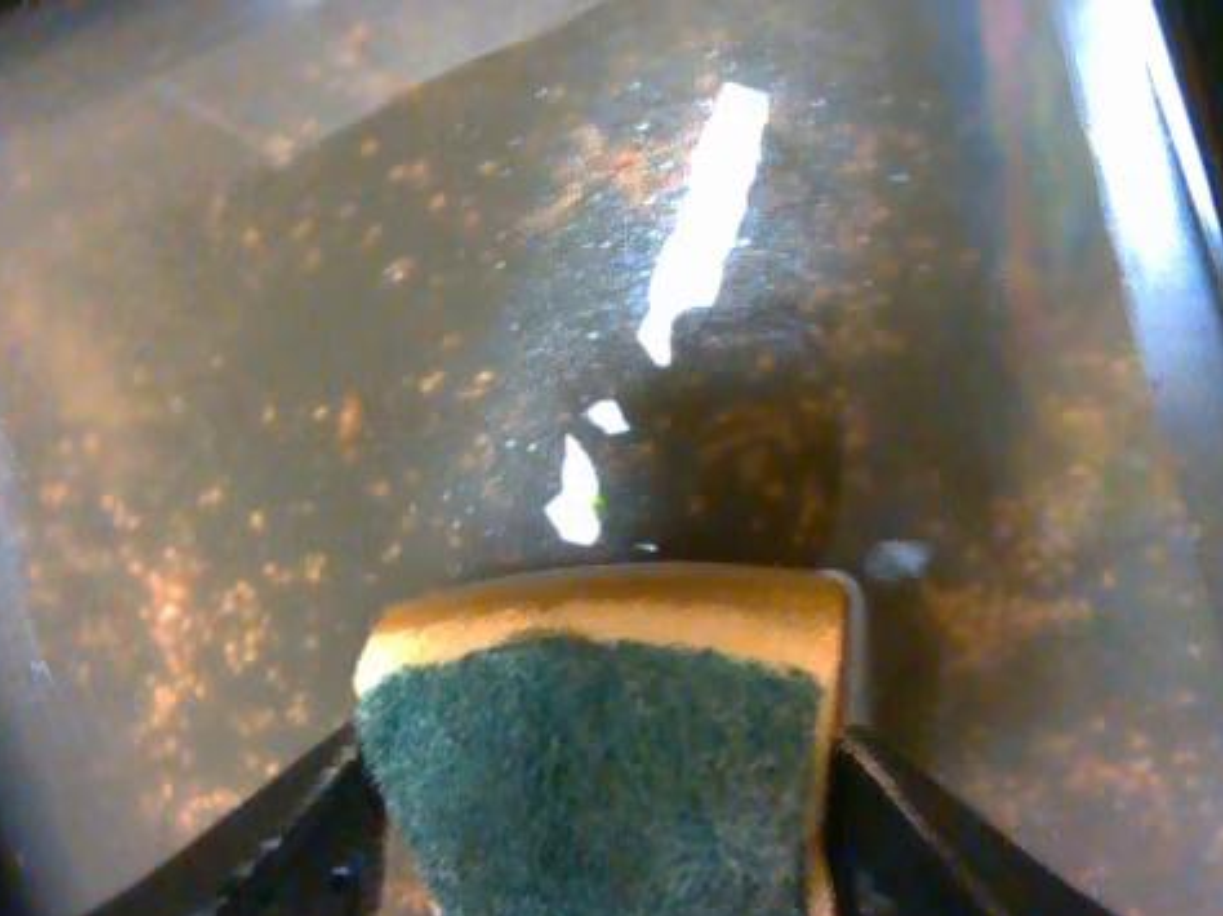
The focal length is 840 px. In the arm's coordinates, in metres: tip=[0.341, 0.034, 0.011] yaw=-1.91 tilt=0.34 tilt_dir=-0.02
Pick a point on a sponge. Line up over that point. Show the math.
Sponge: at (607, 759)
Where the gripper would land: (599, 768)
Gap right in the image: about 0.002 m
Gap up in the image: about 0.006 m
Image right, in the arm's axes = (cos(yaw), sin(yaw)) = (cos(-1.91), sin(-1.91)) = (-0.333, -0.943)
Image up, in the arm's axes = (-sin(yaw), cos(yaw)) = (0.943, -0.333)
Move = gap right * image right + gap up * image up = 0.002 * (-0.333, -0.943) + 0.006 * (0.943, -0.333) = (0.005, -0.004) m
New position = tip + move = (0.341, 0.034) + (0.005, -0.004) = (0.346, 0.030) m
Distance to move = sqrt(0.005^2 + (-0.004)^2) = 0.006 m
Lined up to begin with (within 0.02 m)? 0.006 < 0.02, so yes
